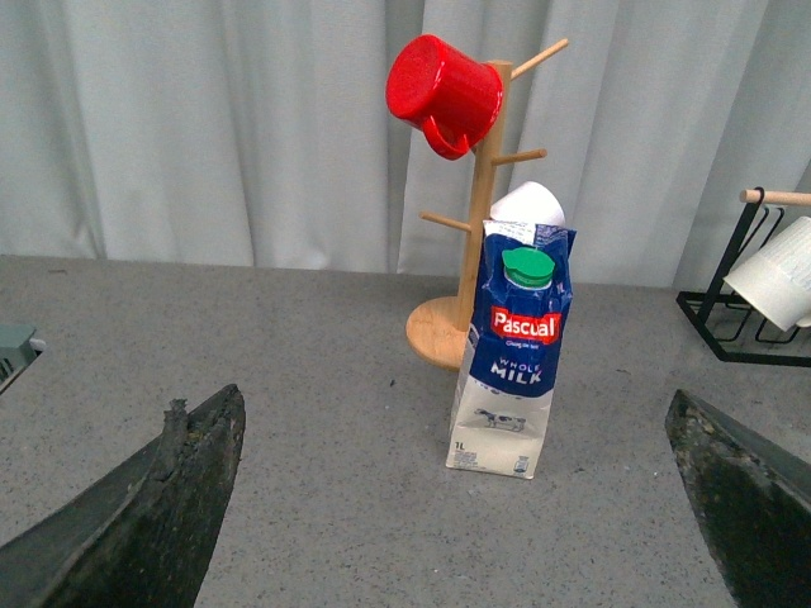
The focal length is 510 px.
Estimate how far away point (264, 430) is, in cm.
45.2
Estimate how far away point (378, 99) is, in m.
0.575
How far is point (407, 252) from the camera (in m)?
0.683
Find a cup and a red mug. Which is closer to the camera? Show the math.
Cup: at (773, 279), depth ≈ 51.5 cm
Red mug: at (446, 94), depth ≈ 37.6 cm
Comparison: 37.6 < 51.5
Answer: red mug
